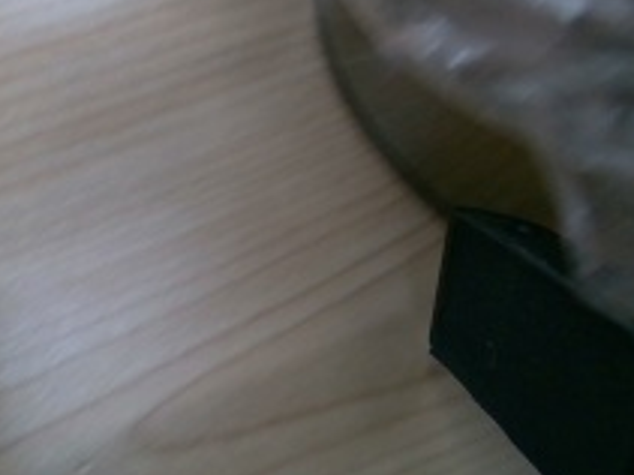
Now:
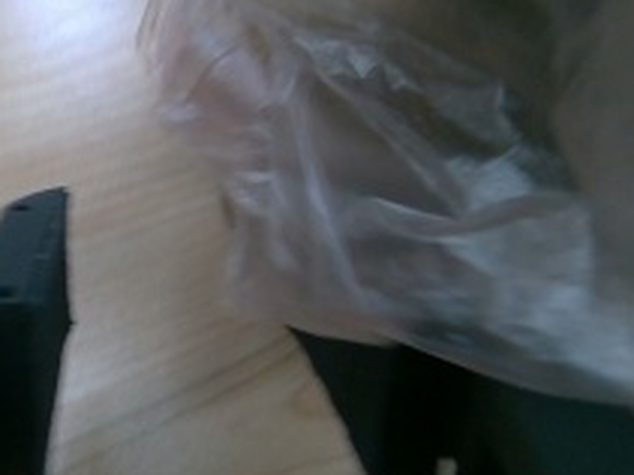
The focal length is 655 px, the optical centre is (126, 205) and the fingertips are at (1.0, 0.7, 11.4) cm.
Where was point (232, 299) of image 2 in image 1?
[331, 191]
